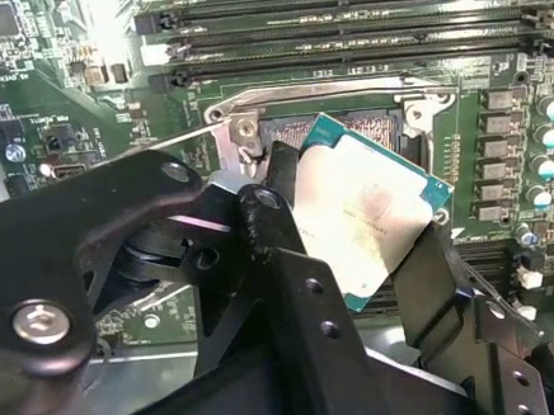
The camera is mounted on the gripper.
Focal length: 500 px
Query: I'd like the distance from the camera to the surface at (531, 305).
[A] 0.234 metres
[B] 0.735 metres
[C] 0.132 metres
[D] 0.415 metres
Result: A
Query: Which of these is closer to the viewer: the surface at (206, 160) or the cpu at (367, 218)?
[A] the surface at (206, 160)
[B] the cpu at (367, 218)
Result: B
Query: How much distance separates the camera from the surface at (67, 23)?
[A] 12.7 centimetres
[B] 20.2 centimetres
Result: B
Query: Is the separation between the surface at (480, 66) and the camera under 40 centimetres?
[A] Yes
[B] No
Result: A
